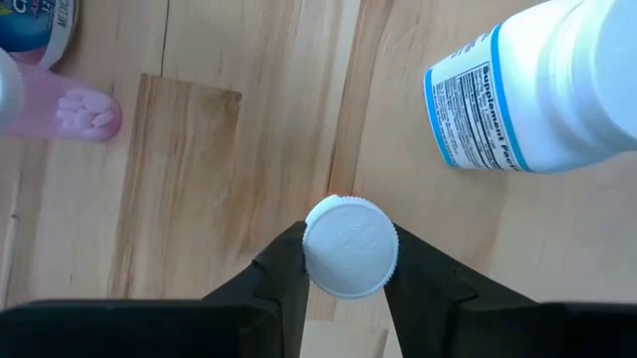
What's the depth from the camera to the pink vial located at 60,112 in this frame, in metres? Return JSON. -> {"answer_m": 0.11}
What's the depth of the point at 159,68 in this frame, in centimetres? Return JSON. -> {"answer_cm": 14}
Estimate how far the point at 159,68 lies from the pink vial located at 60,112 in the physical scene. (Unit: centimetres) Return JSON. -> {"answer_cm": 5}
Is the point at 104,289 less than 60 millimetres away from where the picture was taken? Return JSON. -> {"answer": false}
